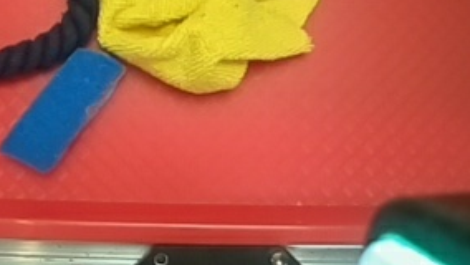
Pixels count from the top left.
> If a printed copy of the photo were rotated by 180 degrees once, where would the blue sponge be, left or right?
Right
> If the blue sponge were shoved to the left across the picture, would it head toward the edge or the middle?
The edge
